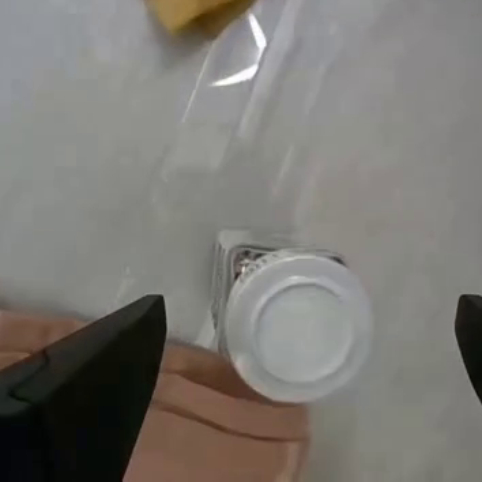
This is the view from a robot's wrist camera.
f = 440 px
Can I get the width of the white lid?
1.7 inches
